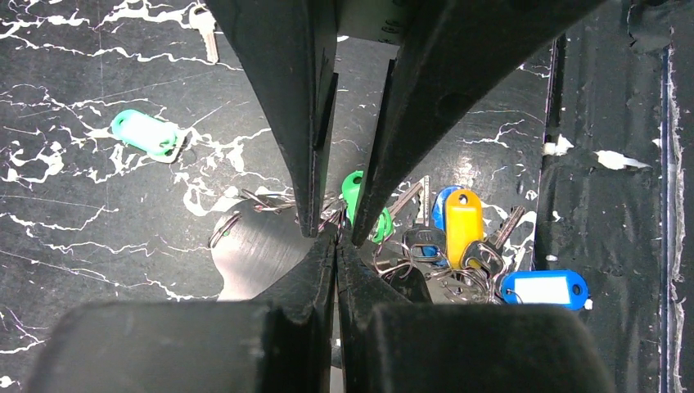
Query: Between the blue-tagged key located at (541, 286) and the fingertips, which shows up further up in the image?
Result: The fingertips.
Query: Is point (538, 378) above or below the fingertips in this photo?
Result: Below.
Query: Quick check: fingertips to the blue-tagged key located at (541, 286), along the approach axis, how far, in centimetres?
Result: Approximately 0.5cm.
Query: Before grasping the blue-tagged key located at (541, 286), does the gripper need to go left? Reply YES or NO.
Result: NO
